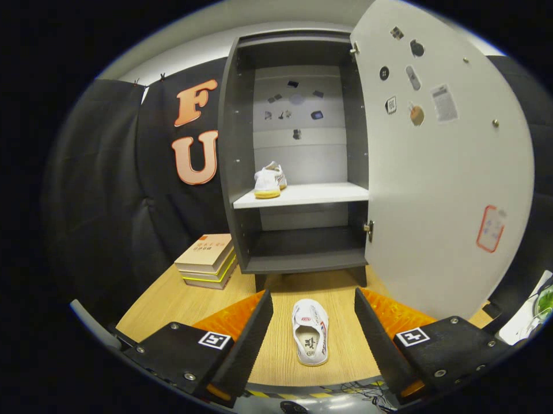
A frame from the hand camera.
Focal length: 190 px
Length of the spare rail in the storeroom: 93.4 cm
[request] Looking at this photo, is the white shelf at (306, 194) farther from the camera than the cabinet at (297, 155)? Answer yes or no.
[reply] no
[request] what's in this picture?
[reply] A fisheye view of a gripper over a wooden surface with a white shoe between its jaws, an open grey cabinet holding more white footwear, a stack of books or boxes, and black cloth with the letters F and U on it.
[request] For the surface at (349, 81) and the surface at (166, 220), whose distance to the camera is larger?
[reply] surface at (166, 220)
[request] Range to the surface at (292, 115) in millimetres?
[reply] 626
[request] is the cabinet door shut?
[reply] No, it's open.
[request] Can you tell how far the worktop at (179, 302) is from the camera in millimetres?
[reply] 489
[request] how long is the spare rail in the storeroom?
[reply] The spare rail is 93.4 cm long.
